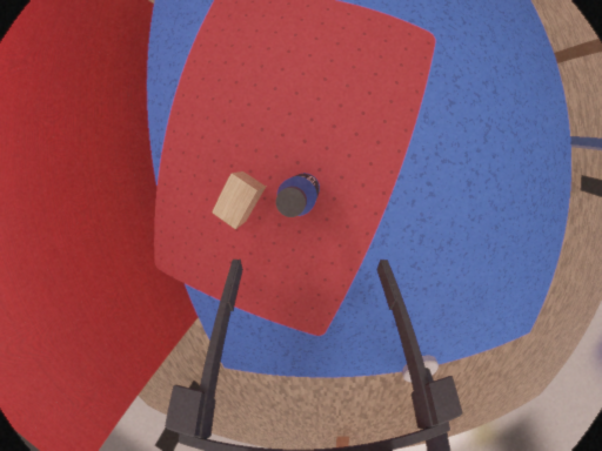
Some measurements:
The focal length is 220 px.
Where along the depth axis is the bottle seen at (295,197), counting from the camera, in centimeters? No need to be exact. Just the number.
21
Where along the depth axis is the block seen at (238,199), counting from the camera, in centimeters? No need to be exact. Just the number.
29
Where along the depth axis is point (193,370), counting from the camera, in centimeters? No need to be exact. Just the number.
179
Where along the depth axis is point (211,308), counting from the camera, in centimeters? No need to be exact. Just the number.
42
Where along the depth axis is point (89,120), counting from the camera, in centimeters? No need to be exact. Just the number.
32
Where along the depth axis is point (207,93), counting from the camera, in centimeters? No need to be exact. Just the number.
29
